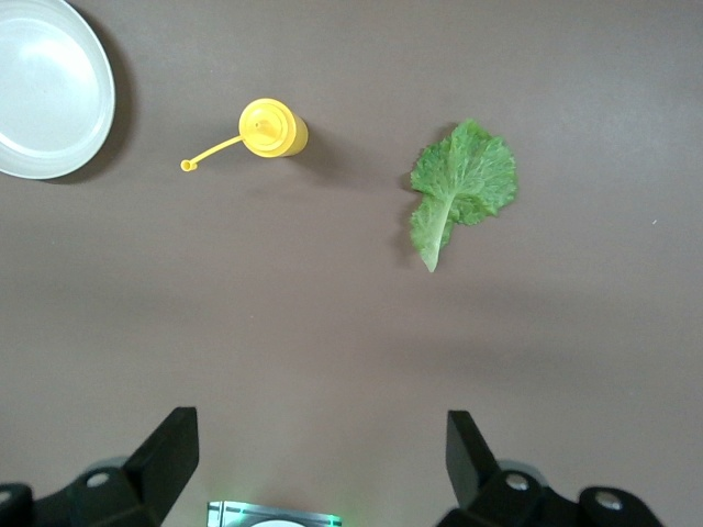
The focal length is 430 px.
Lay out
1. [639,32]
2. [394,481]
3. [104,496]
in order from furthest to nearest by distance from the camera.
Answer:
[394,481], [639,32], [104,496]

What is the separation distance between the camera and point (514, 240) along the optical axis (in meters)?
0.526

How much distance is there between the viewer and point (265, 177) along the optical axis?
1.650 ft

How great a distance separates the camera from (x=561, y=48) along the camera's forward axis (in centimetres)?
47.1

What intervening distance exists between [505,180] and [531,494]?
0.447 metres

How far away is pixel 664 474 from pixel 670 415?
98mm

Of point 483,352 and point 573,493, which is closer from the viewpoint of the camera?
point 483,352

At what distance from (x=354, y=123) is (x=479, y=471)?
1.433ft

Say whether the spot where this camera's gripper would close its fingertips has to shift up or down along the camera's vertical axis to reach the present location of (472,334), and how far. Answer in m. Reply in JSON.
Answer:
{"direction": "down", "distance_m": 0.030}

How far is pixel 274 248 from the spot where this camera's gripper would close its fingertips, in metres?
0.381

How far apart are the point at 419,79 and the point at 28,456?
727 mm

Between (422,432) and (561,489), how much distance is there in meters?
0.232

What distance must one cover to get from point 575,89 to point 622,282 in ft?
0.816

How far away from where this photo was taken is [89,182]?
50.1 centimetres

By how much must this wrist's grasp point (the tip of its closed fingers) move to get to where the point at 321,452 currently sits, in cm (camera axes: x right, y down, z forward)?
(-3.6, 20.6, 43.7)

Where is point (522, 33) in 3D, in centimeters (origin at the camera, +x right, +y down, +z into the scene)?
(18.6, -25.8, 46.7)

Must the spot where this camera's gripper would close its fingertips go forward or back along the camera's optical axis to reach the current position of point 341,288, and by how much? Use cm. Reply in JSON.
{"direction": "forward", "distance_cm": 37.5}

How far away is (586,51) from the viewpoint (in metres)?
0.471

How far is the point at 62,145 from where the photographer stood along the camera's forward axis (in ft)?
1.588

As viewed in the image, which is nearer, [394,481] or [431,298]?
[431,298]

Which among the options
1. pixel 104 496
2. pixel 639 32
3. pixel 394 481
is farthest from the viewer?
pixel 394 481

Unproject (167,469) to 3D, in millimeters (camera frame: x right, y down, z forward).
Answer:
(-56, 61, 126)

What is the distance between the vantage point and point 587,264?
53.4 centimetres

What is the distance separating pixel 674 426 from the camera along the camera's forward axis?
1.950ft

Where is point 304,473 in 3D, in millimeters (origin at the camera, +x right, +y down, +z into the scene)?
(-72, 300, 610)

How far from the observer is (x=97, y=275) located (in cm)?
53.0

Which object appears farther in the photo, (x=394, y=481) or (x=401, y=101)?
(x=394, y=481)
